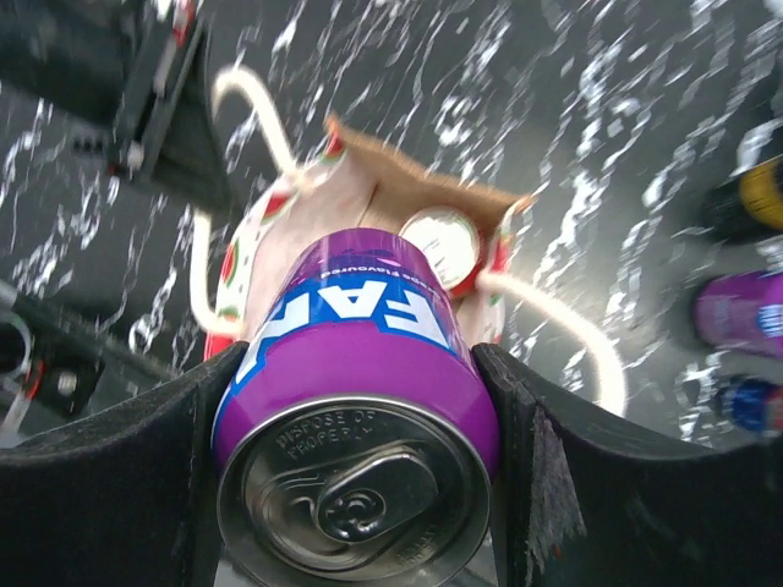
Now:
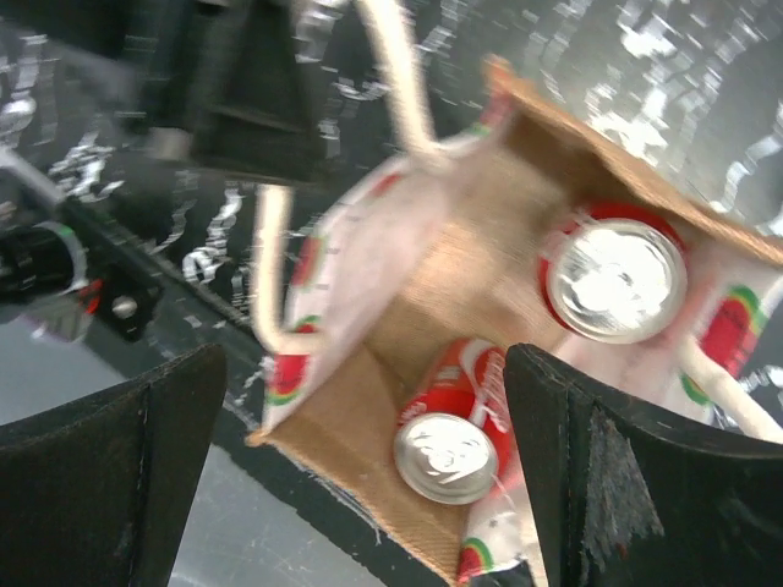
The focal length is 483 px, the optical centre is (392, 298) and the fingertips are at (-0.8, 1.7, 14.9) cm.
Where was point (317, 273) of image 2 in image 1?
[234, 275]
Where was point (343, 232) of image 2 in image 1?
[249, 243]
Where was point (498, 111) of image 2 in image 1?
[335, 146]
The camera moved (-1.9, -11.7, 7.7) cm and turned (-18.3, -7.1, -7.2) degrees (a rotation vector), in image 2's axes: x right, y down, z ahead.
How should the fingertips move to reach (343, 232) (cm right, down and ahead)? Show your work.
In image 1: (249, 243)
Lens distortion: small
Without the rotation = (249, 243) rotated by (18.3, 7.1, 7.2) degrees = (320, 64)
Shift in y = 64 - 232 = -168 px
Pixels from centre = 64 - 298 = -234 px
Depth = (focal length · move down - pixels from centre · move ahead) / shift = (483 · (-11.7) - (-234) · 7.7) / (-168) = (-5651.1 - (-1801.8)) / (-168) = -3849.3 / (-168) = 22.9 cm
Right of the camera = (x - centre x) · depth / focal length = (343 - 392) · 22.9 / 483 = -2.3 cm
Down from the camera = (y - centre y) · depth / focal length = (232 - 298) · 22.9 / 483 = -3.1 cm
Offset = (right, down, depth) - fingertips = (-2.3, -3.1, 22.9) - (-0.8, 1.7, 14.9) = (-1.5, -4.8, 8.0) cm
If I closed now, would that point be between the fingertips? no
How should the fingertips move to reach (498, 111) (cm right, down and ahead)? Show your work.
In image 1: (335, 146)
Lens distortion: small
Without the rotation = (335, 146) rotated by (18.3, 7.1, 7.2) degrees = (424, -52)
Shift in y = -52 - 111 = -163 px
Pixels from centre = -52 - 298 = -350 px
Depth = (focal length · move down - pixels from centre · move ahead) / shift = (483 · (-11.7) - (-350) · 7.7) / (-163) = (-5651.1 - (-2695)) / (-163) = -2956.1 / (-163) = 18.1 cm
Right of the camera = (x - centre x) · depth / focal length = (498 - 392) · 18.1 / 483 = 4.0 cm
Down from the camera = (y - centre y) · depth / focal length = (111 - 298) · 18.1 / 483 = -7.0 cm
Offset = (right, down, depth) - fingertips = (4.0, -7.0, 18.1) - (-0.8, 1.7, 14.9) = (4.8, -8.7, 3.2) cm
If I closed now, would that point be between the fingertips? no
